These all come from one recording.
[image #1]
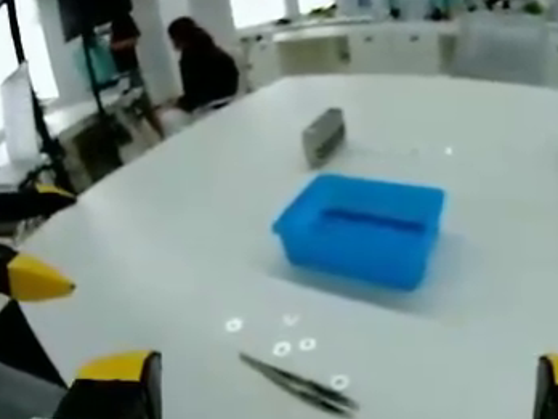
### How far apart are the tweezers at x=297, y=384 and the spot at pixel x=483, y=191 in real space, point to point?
Approx. 359 mm

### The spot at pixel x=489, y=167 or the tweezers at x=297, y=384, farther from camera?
The spot at pixel x=489, y=167

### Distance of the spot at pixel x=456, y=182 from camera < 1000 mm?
Yes

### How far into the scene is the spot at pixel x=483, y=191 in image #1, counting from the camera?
Approx. 417 mm

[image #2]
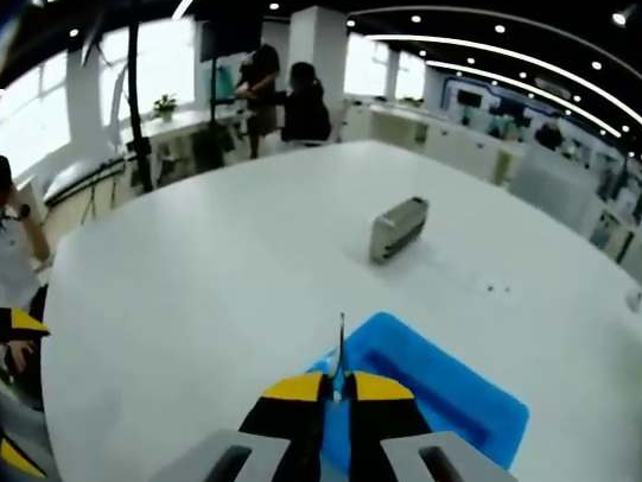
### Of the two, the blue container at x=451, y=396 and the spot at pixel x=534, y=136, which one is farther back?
The spot at pixel x=534, y=136

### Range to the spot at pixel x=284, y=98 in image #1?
Approx. 1003 mm

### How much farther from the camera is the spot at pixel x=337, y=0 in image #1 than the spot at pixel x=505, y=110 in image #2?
1629 mm

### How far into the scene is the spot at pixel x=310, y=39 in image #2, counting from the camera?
Approx. 2745 mm

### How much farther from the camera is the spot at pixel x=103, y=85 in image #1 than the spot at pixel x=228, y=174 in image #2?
970 mm

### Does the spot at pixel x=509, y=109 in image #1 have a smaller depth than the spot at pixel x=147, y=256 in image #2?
No

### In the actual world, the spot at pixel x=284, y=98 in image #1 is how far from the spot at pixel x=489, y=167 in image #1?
Approx. 686 mm

